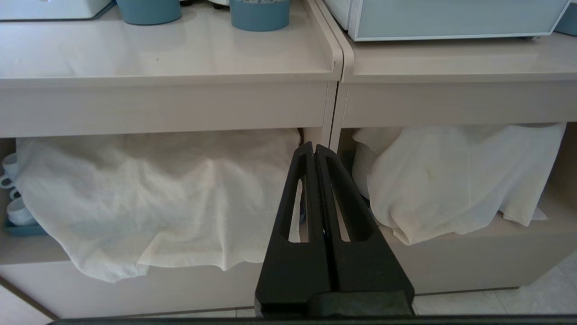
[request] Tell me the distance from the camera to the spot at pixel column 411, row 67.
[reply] 46.2cm.
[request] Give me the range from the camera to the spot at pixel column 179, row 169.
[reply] 69.4cm.
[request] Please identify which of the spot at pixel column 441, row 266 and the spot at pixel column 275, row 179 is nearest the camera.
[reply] The spot at pixel column 275, row 179.
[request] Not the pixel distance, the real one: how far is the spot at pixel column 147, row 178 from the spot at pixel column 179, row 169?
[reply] 7.6cm.
